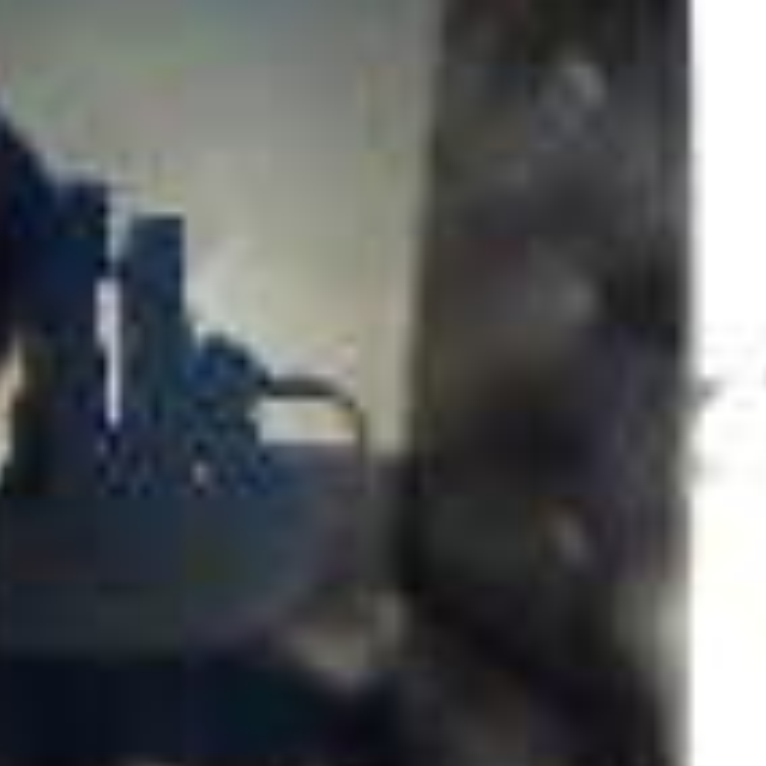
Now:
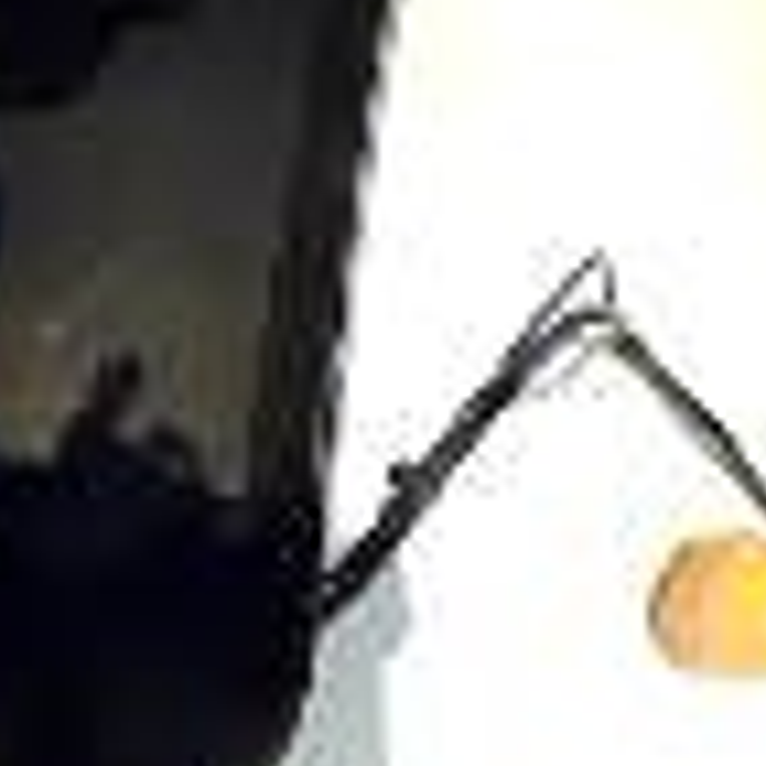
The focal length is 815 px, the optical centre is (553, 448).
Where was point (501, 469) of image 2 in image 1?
hidden
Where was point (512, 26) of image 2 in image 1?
out of view
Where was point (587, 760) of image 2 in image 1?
out of view
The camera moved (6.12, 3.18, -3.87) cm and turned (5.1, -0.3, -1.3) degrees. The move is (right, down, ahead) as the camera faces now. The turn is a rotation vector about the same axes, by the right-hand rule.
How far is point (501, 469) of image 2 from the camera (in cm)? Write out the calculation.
Same point in image 1: hidden, so can't triangulate
Depth ≈ 29.8 cm
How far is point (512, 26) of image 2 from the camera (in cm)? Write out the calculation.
Same point in image 1: out of view, so can't triangulate
Depth ≈ 32.3 cm
